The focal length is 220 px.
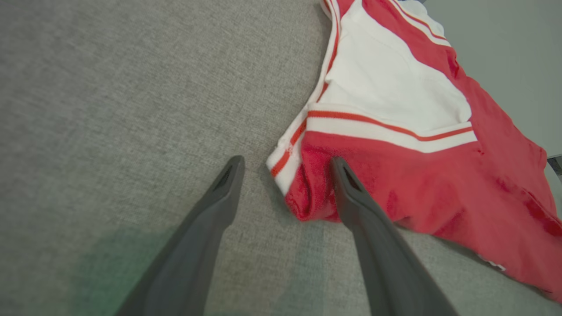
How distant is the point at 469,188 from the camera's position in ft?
0.548

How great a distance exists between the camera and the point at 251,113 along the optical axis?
0.111m

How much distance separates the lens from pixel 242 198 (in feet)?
0.316

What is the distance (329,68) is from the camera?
0.448 ft

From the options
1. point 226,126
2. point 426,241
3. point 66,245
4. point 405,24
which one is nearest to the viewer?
point 66,245

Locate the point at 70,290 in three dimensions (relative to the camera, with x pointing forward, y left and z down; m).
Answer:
(0.064, 0.070, 0.047)

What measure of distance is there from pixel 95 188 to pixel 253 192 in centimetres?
6.0

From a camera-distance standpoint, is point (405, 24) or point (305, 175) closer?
point (305, 175)

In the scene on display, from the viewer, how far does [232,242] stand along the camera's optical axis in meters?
0.090

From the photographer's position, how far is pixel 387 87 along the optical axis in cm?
15.3

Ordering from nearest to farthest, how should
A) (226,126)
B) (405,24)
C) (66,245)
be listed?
(66,245) → (226,126) → (405,24)

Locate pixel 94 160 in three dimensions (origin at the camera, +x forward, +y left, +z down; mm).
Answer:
(77, 71, 4)

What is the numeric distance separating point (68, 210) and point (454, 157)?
0.759 ft

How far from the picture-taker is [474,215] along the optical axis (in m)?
0.153

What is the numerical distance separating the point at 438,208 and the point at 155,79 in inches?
7.08

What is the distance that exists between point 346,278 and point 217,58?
133 mm

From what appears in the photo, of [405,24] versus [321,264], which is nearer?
[321,264]

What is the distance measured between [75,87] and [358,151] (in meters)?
0.129

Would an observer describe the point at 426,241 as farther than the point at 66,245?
Yes

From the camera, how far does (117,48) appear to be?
9.2cm

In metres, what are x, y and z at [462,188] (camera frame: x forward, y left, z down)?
(0.154, -0.133, 0.030)

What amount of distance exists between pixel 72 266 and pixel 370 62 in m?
0.192

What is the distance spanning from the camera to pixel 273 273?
0.093 meters
